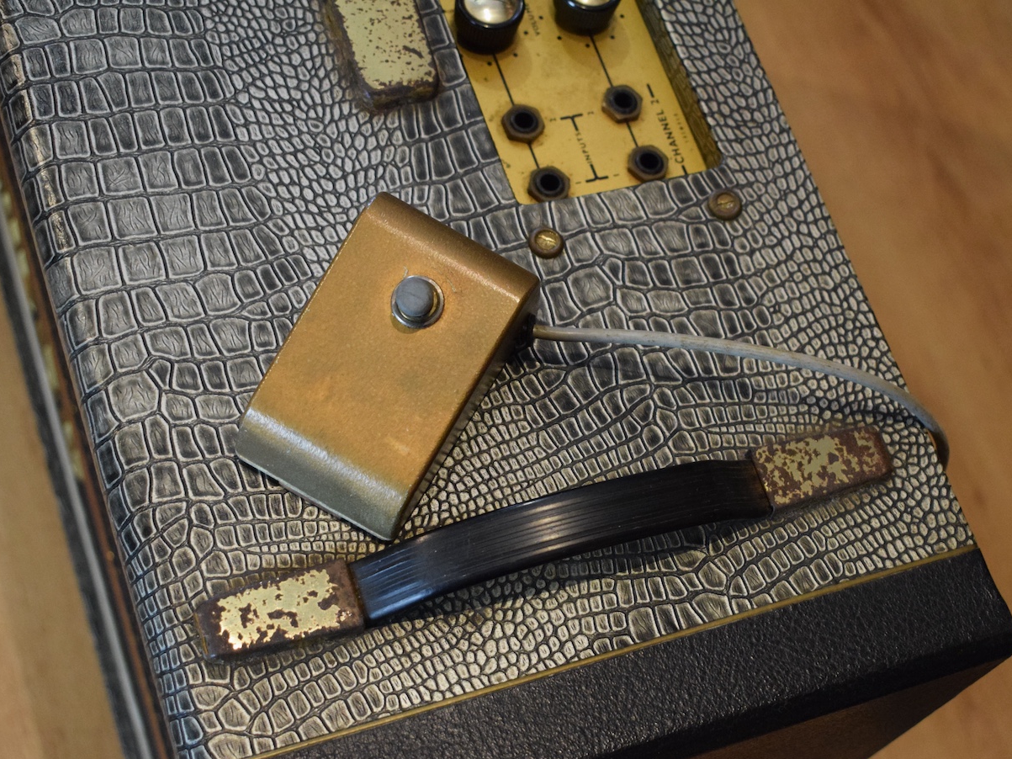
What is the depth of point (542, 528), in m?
0.52
